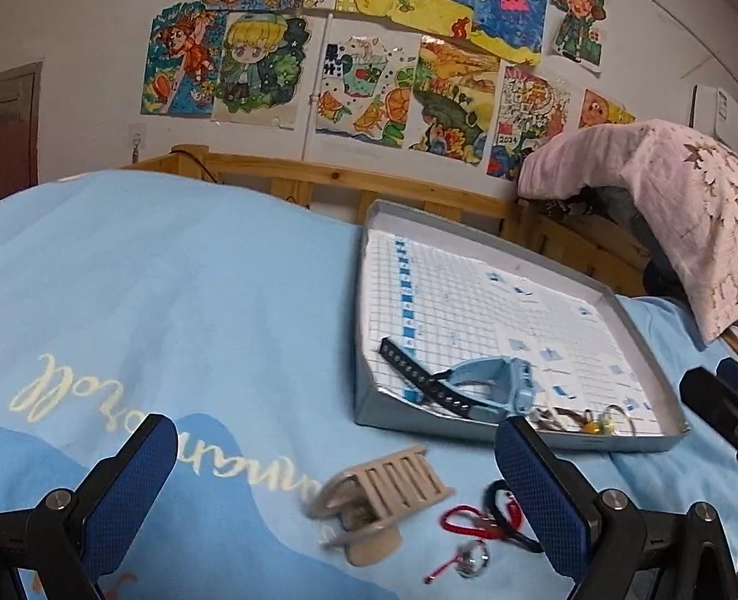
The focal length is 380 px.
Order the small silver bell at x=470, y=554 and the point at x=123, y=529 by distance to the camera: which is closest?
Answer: point at x=123, y=529
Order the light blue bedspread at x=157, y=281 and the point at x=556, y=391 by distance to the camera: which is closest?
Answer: light blue bedspread at x=157, y=281
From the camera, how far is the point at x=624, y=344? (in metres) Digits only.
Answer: 0.402
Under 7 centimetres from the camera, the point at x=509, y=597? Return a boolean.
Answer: false
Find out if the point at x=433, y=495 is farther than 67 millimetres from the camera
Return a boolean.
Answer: true
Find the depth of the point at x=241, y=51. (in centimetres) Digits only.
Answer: 89.7
